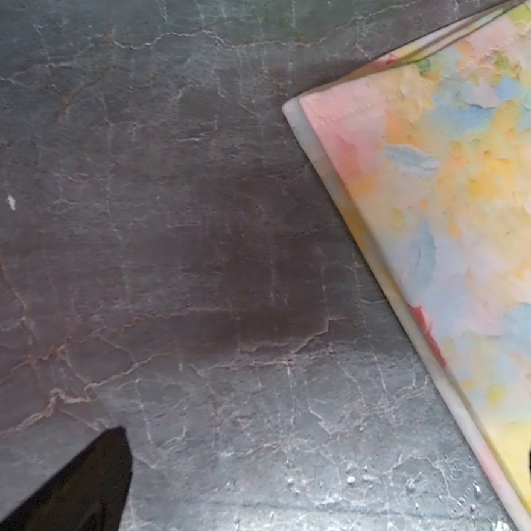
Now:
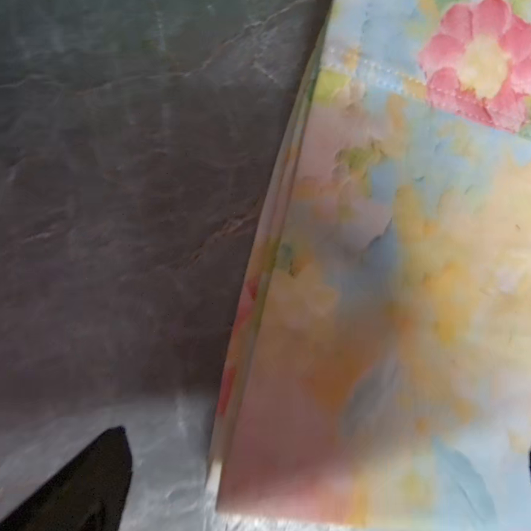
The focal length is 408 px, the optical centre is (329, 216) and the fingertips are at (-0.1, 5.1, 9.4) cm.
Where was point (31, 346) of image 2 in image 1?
[173, 215]
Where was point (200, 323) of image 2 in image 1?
[295, 221]
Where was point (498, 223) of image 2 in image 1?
out of view
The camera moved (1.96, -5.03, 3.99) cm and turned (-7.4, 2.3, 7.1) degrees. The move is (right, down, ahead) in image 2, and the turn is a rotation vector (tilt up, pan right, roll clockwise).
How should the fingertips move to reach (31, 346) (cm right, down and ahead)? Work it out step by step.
Same point in image 1: (173, 215)
Lens distortion: small
Without the rotation = (173, 215) rotated by (7.4, -2.3, -7.1) degrees = (151, 183)
Parallax in y = 183 - 346 = -163 px
Pixels from centre = 183 - 216 = -33 px
Depth = (focal length * move down - pixels from centre * move ahead) / parallax = (408 * (-5.03) - (-33) * 3.99) / (-163) = (-2052.24 - (-131.67)) / (-163) = -1920.57 / (-163) = 11.8 cm
Right of the camera ≈ -8.7 cm
Down from the camera ≈ 3.5 cm
From the fingertips = (right, down, depth) - fingertips = (-8.7, 3.5, 11.8) - (-0.1, 5.1, 9.4) = (-8.6, -1.6, 2.4) cm
Between the fingers? no
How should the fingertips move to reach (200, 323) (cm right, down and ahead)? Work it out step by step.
Same point in image 1: (295, 221)
Lens distortion: small
Without the rotation = (295, 221) rotated by (7.4, -2.3, -7.1) degrees = (276, 173)
Parallax in y = 173 - 323 = -150 px
Pixels from centre = 173 - 216 = -43 px
Depth = (focal length * move down - pixels from centre * move ahead) / parallax = (408 * (-5.03) - (-43) * 3.99) / (-150) = (-2052.24 - (-171.57)) / (-150) = -1880.67 / (-150) = 12.5 cm
Right of the camera ≈ -4.0 cm
Down from the camera ≈ 3.1 cm
From the fingertips = (right, down, depth) - fingertips = (-4.0, 3.1, 12.5) - (-0.1, 5.1, 9.4) = (-3.9, -2.0, 3.1) cm
Between the fingers? no
